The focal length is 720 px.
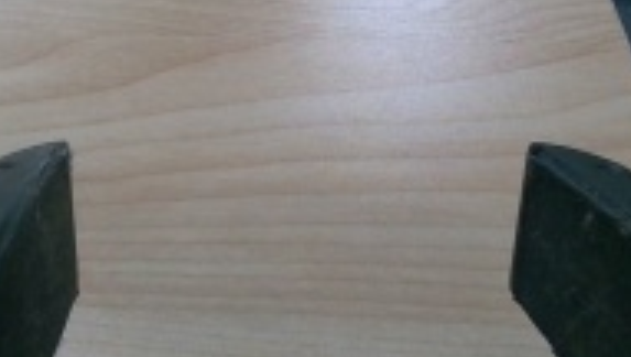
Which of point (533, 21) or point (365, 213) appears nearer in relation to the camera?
point (365, 213)

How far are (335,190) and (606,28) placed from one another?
0.303 ft

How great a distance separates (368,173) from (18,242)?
3.91 inches

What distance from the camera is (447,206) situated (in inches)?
6.22

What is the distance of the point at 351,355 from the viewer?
0.443 feet

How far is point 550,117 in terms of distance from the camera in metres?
0.176

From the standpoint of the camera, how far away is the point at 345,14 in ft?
0.661

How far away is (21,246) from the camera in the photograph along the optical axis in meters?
0.076

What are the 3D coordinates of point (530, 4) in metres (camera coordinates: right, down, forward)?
(0.059, -0.048, 0.204)

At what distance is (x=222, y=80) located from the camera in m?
0.183

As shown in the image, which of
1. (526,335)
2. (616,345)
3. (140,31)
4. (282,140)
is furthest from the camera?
(140,31)

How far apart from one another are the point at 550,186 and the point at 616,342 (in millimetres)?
21

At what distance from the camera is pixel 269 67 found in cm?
18.7

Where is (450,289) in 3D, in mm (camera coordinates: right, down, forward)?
(26, 22, 145)

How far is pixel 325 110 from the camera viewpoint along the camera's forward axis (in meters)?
0.177

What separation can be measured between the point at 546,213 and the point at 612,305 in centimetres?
1.6

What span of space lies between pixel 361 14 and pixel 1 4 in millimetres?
107

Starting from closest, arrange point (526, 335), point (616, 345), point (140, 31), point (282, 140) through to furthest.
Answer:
1. point (616, 345)
2. point (526, 335)
3. point (282, 140)
4. point (140, 31)

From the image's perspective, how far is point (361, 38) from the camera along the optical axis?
19.5cm

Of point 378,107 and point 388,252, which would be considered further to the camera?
point 378,107

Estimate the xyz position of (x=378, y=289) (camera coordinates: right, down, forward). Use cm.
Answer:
(1.2, 2.2, 14.4)

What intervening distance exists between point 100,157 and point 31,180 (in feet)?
0.273

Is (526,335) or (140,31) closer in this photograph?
(526,335)
